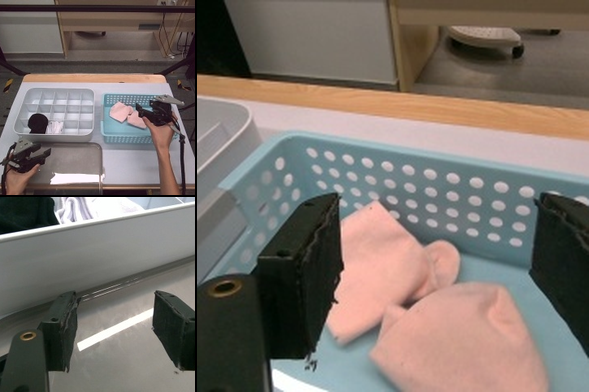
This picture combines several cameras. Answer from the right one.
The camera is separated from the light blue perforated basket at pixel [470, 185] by 0.219 metres.
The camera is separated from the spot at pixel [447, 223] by 0.250 metres.
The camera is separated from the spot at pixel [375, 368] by 0.212 metres.
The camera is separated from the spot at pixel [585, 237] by 0.078 metres.
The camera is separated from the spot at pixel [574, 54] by 1.652 metres.
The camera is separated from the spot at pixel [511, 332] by 0.183 metres.
